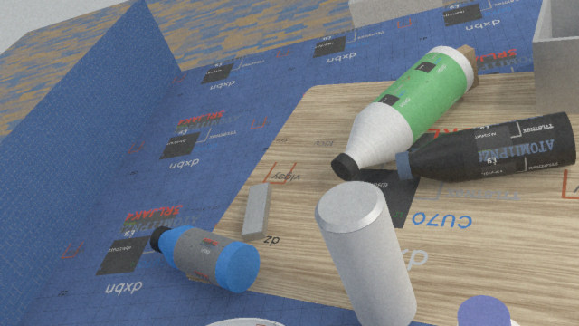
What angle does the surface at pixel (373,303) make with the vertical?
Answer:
about 0 degrees
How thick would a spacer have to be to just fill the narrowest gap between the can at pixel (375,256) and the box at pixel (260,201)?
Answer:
about 14.6 cm
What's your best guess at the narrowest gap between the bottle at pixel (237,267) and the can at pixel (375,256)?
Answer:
about 11.8 cm
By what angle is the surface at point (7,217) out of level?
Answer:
about 90 degrees
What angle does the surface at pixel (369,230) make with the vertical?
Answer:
about 1 degree
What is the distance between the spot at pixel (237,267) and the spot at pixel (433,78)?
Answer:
about 31.2 cm
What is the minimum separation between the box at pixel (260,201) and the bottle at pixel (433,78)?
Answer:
about 8.9 cm
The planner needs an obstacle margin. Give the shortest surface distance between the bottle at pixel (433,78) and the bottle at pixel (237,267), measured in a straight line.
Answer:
about 12.7 cm
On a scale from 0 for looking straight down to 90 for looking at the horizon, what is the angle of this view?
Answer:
about 55 degrees
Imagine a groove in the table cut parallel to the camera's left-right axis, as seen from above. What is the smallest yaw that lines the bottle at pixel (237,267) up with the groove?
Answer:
about 35 degrees
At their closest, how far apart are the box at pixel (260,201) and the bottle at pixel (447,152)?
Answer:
about 15.8 cm
